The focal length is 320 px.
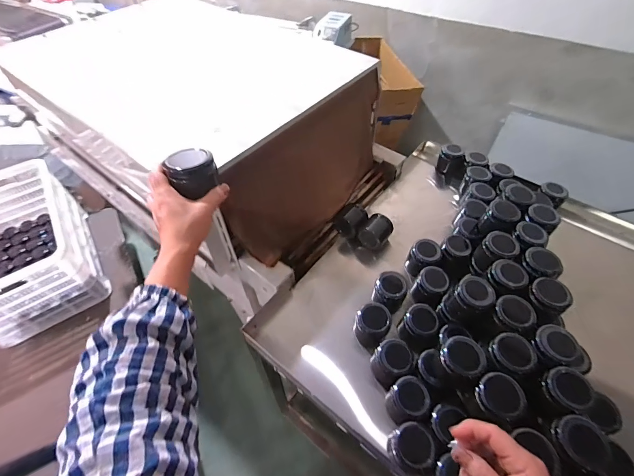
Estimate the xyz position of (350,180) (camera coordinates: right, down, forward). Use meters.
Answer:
(0.090, -0.155, 0.865)

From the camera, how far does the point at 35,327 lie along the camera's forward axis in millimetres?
1269

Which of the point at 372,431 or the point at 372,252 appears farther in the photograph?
the point at 372,431

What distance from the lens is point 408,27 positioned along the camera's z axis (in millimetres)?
1867

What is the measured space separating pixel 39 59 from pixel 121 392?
1097 mm

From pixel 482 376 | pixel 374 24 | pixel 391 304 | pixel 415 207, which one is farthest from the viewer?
pixel 374 24

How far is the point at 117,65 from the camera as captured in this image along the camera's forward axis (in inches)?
37.22

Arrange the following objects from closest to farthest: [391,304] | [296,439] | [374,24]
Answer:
[391,304] → [296,439] → [374,24]

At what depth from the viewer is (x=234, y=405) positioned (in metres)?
1.287

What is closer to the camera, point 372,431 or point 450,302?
point 450,302

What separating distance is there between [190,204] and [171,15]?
3.604 ft

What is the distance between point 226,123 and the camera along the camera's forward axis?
2.261 feet

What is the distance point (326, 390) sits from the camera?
133.5cm

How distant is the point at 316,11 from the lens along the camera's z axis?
204.0cm

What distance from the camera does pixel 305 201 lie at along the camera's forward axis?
81.5 cm

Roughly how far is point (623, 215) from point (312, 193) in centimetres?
162.5

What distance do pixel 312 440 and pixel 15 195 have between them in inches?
71.65

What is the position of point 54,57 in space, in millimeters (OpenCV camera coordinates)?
(-762, -522, 932)

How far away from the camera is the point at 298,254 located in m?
0.788

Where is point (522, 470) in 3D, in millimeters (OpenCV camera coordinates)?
(189, 213, 295)

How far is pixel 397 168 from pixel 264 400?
102.5 centimetres

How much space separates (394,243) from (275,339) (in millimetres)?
506
